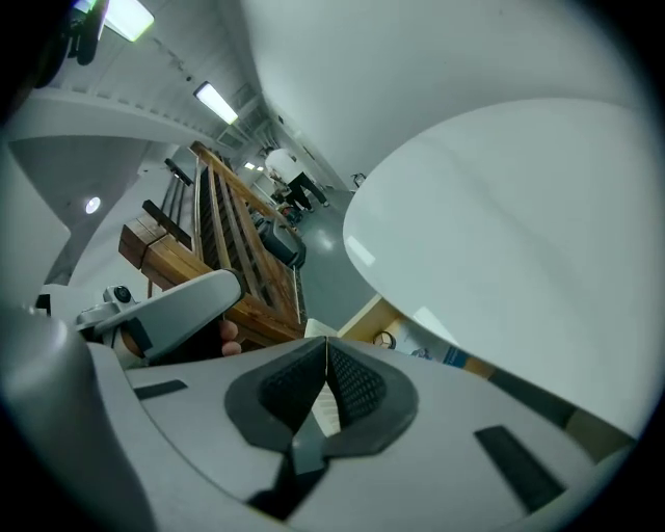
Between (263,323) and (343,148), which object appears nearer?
(263,323)

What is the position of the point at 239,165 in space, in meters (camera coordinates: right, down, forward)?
(-2.365, -2.573, 3.516)

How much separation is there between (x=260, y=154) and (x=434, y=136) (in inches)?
188.80

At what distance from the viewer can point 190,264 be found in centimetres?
58.4

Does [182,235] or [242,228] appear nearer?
[242,228]

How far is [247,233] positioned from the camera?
158.0cm

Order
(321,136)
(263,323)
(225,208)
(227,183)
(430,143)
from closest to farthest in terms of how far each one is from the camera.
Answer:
(430,143), (263,323), (225,208), (321,136), (227,183)

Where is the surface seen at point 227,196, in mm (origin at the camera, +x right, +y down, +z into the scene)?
(-1121, -720, 1508)

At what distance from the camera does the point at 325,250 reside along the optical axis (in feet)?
6.747

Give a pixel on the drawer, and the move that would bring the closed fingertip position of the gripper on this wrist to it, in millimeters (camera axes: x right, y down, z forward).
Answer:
(364, 315), offset (78, 52, 184)

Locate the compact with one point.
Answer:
(387, 341)

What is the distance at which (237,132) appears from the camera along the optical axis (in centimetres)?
241.0

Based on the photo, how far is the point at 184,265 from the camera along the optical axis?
0.547 metres

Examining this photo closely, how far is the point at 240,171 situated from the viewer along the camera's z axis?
3590 millimetres

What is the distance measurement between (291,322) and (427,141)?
43.35 inches

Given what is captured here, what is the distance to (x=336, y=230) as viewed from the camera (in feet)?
7.265

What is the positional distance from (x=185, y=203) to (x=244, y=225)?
277.5cm

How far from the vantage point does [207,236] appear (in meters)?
0.923

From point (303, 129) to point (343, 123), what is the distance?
4.038ft
